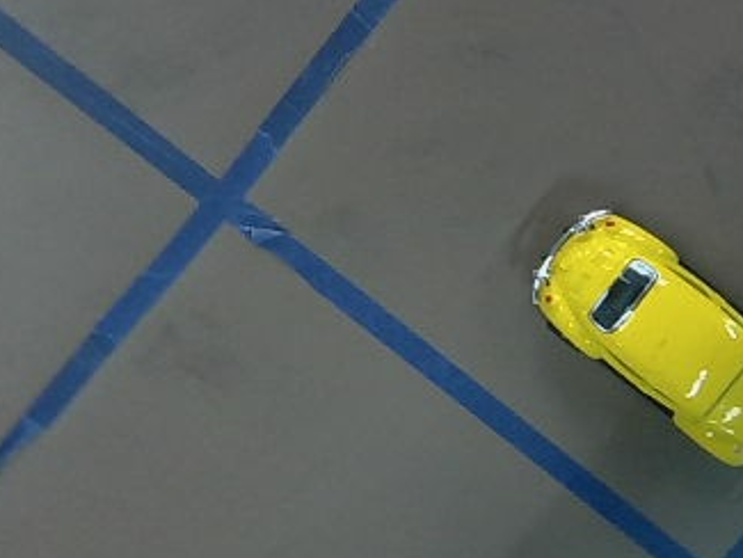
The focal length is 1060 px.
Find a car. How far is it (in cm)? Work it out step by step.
Position in the image: (618, 293)
Opposite edges: (633, 385), (710, 288)
Size in the image = sqrt((710 - 633)^2 + (385 - 288)^2) = 124 px
Actual size: about 4.2 cm
Distance = focal length * actual size / size in the image = 1060 * 4.2 / 124 = 35.9 cm
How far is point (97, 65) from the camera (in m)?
0.349
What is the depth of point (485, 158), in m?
0.369
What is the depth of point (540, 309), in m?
0.381
